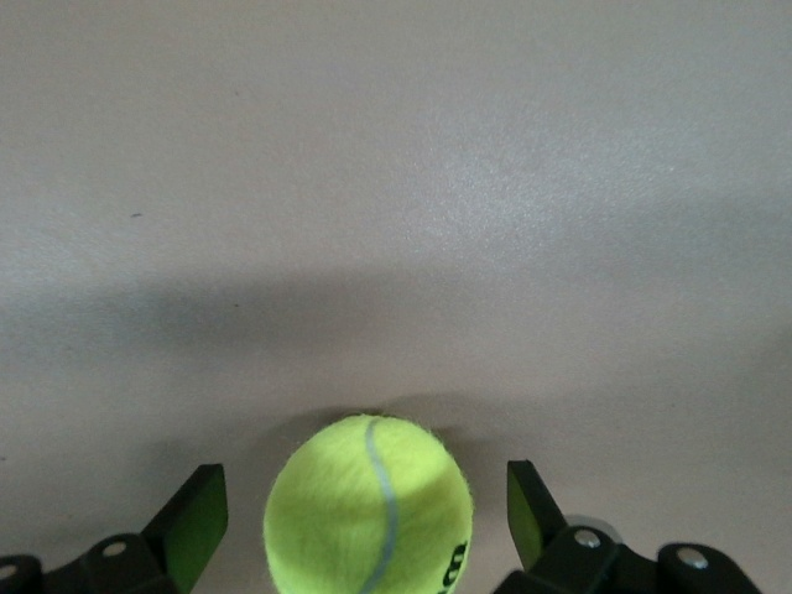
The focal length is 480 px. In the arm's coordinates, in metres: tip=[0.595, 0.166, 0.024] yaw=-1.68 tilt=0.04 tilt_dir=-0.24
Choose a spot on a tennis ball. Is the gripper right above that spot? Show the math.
Tennis ball: at (369, 510)
Spot straight below the gripper: (367, 473)
Error right in the image ≈ 0.002 m
Error up in the image ≈ 0.004 m
Image right, in the arm's axes = (cos(yaw), sin(yaw)) = (cos(-1.68), sin(-1.68)) = (-0.109, -0.994)
Image up, in the arm's axes = (-sin(yaw), cos(yaw)) = (0.994, -0.109)
Move = error right · image right + error up · image up = 0.002 · (-0.109, -0.994) + 0.004 · (0.994, -0.109) = (0.004, -0.002) m
Goal = tip + move = (0.595, 0.166) + (0.004, -0.002) = (0.599, 0.164) m
Distance to move = √(0.004² + (-0.002)²) = 0.004 m
Lined up (within 0.02 m)? 0.004 < 0.02, so yes
